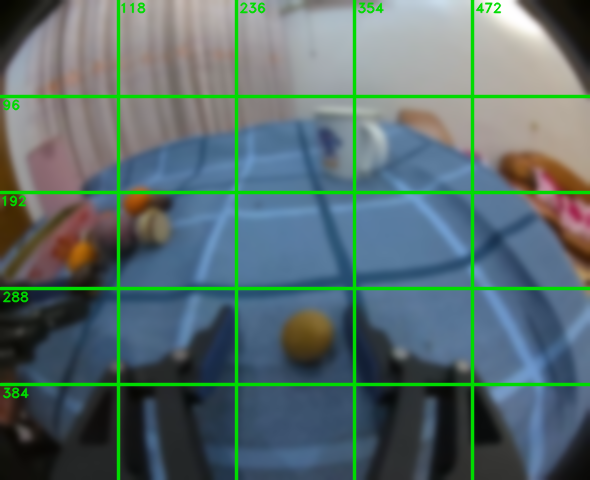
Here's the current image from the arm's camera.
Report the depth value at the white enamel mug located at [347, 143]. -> 258 millimetres.
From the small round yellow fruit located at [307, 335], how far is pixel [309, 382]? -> 26 millimetres.
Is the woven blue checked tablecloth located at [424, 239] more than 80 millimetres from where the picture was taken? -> Yes.
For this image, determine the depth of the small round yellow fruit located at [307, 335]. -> 98 millimetres.
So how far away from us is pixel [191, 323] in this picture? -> 126 millimetres.
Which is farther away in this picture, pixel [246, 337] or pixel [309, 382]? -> Pixel [246, 337].
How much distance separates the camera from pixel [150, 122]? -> 1015 millimetres.
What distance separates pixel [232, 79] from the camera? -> 1413 millimetres.
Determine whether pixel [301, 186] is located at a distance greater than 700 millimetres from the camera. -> No.
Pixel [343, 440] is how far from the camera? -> 72 millimetres.
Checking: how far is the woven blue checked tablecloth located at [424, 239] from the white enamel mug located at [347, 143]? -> 163 millimetres.
